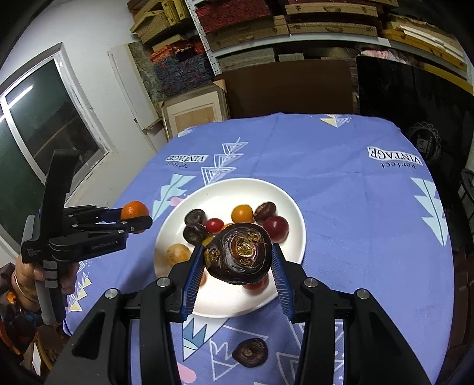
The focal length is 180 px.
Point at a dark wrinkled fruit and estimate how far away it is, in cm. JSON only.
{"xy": [237, 257], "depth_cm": 10.5}
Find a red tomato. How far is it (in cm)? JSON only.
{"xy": [214, 225], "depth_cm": 30.0}
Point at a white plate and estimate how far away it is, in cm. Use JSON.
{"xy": [219, 300], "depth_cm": 23.6}
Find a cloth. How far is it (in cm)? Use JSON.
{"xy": [363, 189], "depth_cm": 28.7}
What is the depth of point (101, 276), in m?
0.325
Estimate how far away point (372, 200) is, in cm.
26.5
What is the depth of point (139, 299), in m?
0.065
